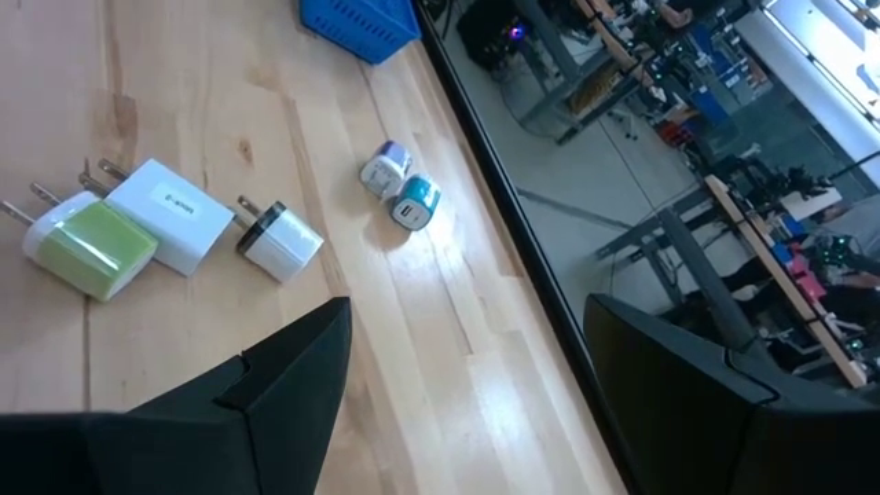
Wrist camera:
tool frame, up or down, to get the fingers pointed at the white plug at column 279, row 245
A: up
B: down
B

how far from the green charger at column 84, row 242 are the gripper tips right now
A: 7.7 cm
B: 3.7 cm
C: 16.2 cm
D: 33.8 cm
C

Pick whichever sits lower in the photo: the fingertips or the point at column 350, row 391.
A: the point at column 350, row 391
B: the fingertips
A

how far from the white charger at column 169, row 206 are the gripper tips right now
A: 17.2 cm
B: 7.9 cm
A

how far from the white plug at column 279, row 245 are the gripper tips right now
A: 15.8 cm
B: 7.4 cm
A

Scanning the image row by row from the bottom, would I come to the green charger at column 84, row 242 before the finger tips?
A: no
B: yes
A

